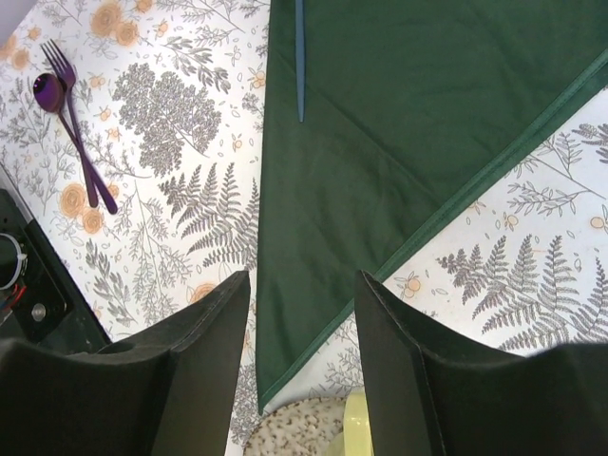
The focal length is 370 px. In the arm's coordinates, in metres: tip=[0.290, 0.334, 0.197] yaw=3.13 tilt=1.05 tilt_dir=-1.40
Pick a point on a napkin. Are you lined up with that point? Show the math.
Napkin: pixel (433, 94)
Spot straight below the gripper: (367, 285)
Error right in the image ≈ 0.061 m
Error up in the image ≈ 0.160 m
Image right, in the arm's axes = (cos(yaw), sin(yaw)) = (cos(3.13), sin(3.13)) = (-1.000, 0.012)
Image up, in the arm's axes = (-sin(yaw), cos(yaw)) = (-0.012, -1.000)
Move = error right * image right + error up * image up = 0.061 * (-1.000, 0.012) + 0.160 * (-0.012, -1.000) = (-0.063, -0.159) m
Target = tip + move = (0.290, 0.334) + (-0.063, -0.159) = (0.227, 0.175) m
Distance to move = sqrt((-0.063)^2 + (-0.159)^2) = 0.171 m
Lined up (within 0.02 m)? 0.171 >= 0.02, so no
